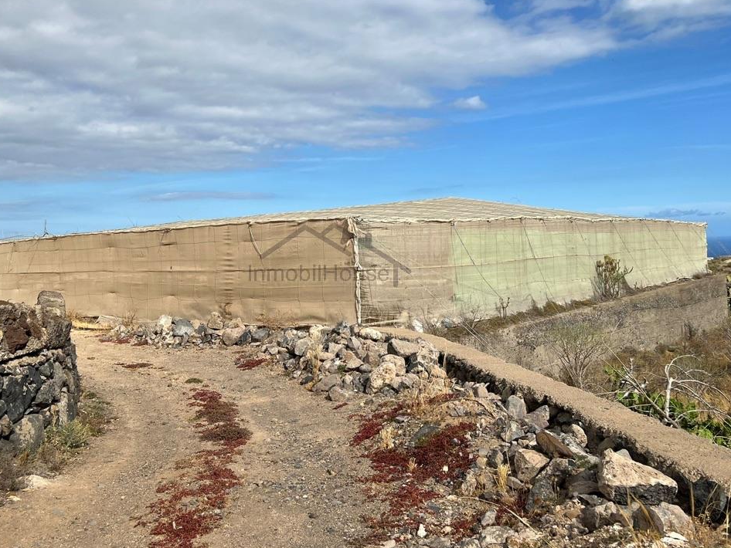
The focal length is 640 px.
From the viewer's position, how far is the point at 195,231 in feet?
45.3

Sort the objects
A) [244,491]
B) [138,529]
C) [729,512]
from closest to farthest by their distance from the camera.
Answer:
[729,512]
[138,529]
[244,491]

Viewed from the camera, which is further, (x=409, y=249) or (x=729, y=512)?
(x=409, y=249)

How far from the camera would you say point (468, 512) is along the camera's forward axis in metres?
4.59

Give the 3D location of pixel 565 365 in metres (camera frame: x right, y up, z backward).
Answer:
(2.91, -1.34, -9.55)

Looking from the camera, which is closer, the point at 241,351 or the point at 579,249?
the point at 241,351

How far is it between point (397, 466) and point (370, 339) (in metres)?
4.33

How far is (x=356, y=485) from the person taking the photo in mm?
5386

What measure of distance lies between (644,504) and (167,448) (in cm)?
453

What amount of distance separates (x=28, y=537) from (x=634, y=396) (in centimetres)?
625

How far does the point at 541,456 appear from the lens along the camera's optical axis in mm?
4991

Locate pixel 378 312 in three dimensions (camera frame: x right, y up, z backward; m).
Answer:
(0.22, -0.68, -11.50)

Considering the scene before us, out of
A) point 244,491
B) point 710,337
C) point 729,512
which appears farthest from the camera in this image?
point 710,337

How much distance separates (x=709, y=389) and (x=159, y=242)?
1118 cm

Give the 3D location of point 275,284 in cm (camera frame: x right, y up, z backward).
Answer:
(-178, -21, -1251)

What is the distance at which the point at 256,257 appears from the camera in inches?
505

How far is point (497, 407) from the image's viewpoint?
665 centimetres

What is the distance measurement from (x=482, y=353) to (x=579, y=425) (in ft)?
10.6

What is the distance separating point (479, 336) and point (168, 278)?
279 inches

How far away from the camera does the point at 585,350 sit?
1013 cm

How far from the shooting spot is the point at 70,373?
23.3 feet

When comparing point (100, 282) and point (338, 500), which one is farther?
point (100, 282)

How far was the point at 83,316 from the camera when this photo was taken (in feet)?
53.5
